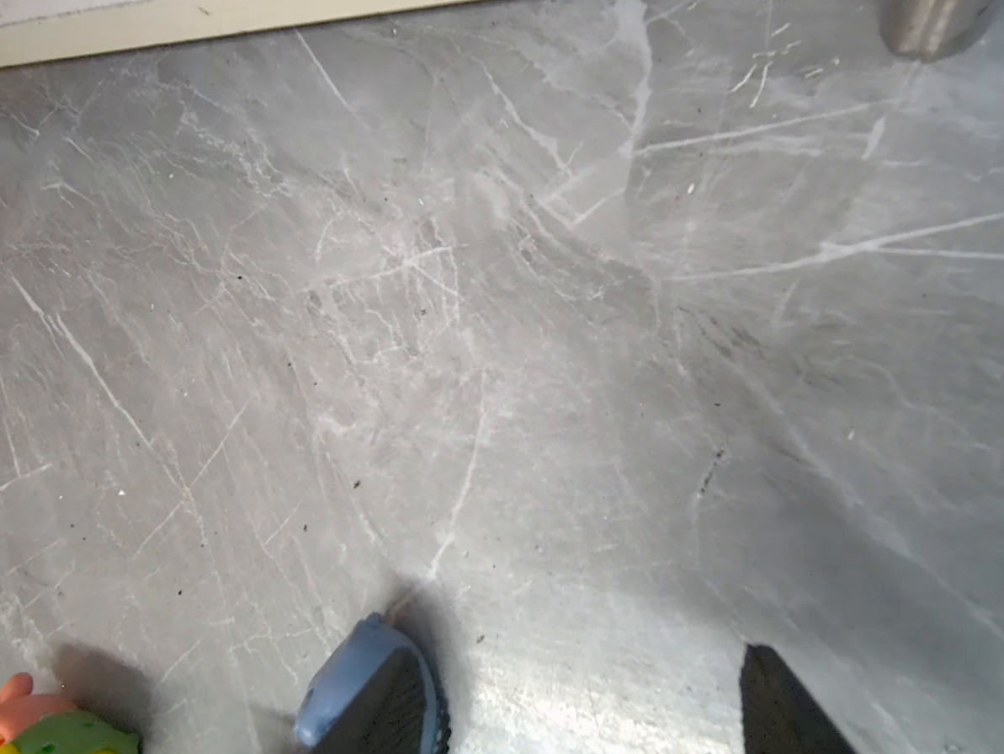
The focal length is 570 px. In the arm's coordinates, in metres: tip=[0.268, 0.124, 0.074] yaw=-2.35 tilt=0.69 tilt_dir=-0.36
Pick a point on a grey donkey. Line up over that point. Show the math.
Grey donkey: pixel (352, 651)
Where the gripper would land: (661, 592)
Error right in the image ≈ -0.082 m
Error up in the image ≈ -0.016 m
Image right, in the arm's axes = (cos(yaw), sin(yaw)) = (cos(-2.35), sin(-2.35)) = (-0.703, -0.711)
Image up, in the arm's axes = (-sin(yaw), cos(yaw)) = (0.711, -0.703)
Move = error right × image right + error up × image up = -0.082 × (-0.703, -0.711) + (-0.016) × (0.711, -0.703) = (0.046, 0.070) m
New position = tip + move = (0.268, 0.124) + (0.046, 0.070) = (0.314, 0.194) m
Length of the move = √(0.046² + 0.070²) = 0.084 m
Already lined up (within 0.02 m)? 0.084 ≥ 0.02, so no
